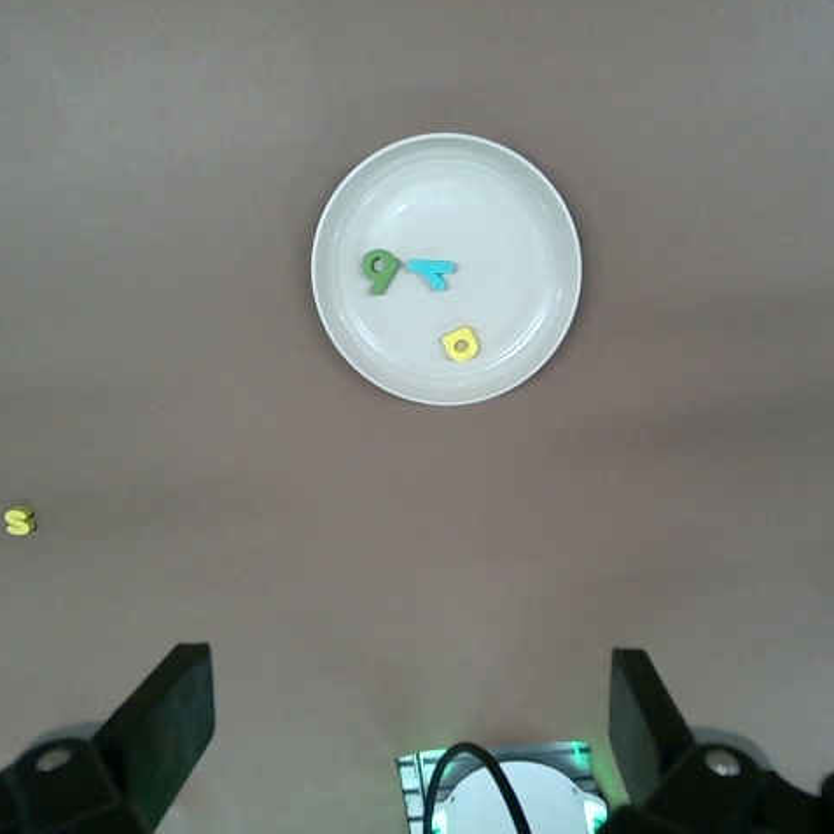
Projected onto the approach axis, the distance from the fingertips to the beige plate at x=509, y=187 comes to 35 centimetres.
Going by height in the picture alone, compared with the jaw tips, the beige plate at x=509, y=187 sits higher.
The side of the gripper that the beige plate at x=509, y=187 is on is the right.
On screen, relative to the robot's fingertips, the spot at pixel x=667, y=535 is higher.
